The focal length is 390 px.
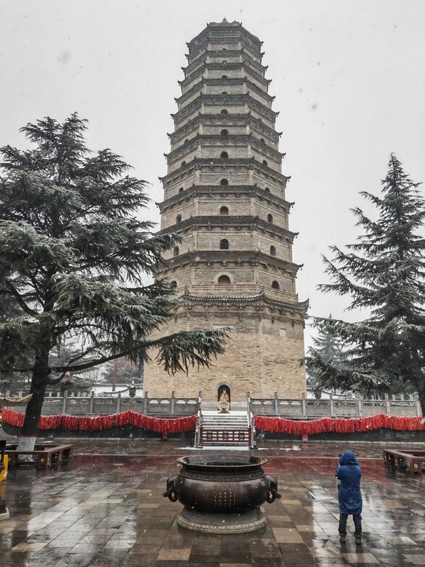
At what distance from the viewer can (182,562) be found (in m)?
4.68

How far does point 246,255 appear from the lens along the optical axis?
80.3 ft

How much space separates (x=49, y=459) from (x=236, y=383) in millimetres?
13014

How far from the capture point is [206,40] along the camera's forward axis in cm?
3114

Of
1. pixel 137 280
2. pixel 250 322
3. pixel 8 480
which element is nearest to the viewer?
pixel 8 480

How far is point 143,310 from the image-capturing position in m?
10.1

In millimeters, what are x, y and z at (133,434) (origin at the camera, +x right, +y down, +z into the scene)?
(-3722, 7070, 18391)

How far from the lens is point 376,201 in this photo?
15117 millimetres

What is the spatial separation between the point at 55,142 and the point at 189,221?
12281 millimetres

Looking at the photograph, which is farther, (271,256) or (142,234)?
(271,256)

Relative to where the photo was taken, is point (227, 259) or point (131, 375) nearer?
point (227, 259)

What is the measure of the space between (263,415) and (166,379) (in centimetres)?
649

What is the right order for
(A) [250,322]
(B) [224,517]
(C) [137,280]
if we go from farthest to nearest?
1. (A) [250,322]
2. (C) [137,280]
3. (B) [224,517]

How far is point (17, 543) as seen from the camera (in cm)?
523

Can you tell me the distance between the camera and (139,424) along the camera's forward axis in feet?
60.3

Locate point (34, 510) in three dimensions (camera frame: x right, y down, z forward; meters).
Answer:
(-3.08, 3.91, 6.77)

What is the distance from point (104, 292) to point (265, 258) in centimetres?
1649

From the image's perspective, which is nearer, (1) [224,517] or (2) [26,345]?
(1) [224,517]

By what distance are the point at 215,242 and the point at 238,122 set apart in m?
9.51

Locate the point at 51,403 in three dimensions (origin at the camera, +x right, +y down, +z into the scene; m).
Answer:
(-7.96, 5.91, 19.39)

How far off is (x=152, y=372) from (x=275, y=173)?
16.3 meters

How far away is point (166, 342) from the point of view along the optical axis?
11258 millimetres

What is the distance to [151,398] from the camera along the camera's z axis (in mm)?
19312
